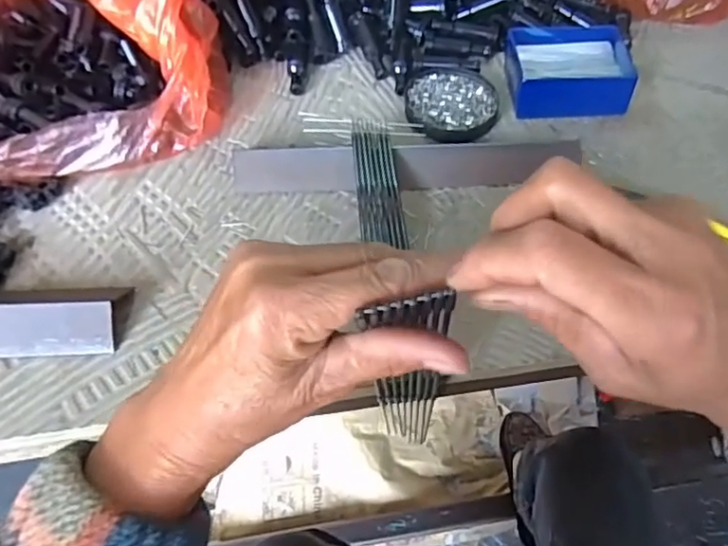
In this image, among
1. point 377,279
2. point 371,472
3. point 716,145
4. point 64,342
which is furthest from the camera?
point 371,472

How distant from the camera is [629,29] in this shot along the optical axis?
625 millimetres

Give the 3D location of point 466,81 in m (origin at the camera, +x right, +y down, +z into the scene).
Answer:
(0.101, -0.183, 0.571)

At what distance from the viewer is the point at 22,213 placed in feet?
1.731

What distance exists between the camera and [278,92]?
1.941 feet

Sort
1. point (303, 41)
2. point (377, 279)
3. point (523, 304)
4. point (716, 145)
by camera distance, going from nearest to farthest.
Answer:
point (523, 304), point (377, 279), point (716, 145), point (303, 41)

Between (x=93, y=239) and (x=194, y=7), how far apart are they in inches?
8.23

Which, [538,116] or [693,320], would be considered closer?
[693,320]

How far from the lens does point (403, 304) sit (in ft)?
0.681

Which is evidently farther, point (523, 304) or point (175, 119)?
point (175, 119)

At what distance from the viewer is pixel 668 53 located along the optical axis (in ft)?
1.969

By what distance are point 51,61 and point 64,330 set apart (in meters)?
0.255

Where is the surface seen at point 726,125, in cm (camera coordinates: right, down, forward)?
(35.2, -14.3, 53.4)

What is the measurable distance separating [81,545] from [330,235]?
300 mm

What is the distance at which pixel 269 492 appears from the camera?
1079 millimetres

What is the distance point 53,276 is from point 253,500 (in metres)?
0.690

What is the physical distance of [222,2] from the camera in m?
0.580

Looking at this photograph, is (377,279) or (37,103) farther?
(37,103)

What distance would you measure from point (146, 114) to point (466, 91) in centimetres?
27.2

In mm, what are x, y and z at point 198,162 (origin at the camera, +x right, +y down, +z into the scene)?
(-131, -94, 550)

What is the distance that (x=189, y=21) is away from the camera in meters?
0.535

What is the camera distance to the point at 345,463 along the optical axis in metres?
1.084

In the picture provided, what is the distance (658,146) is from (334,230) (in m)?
0.307
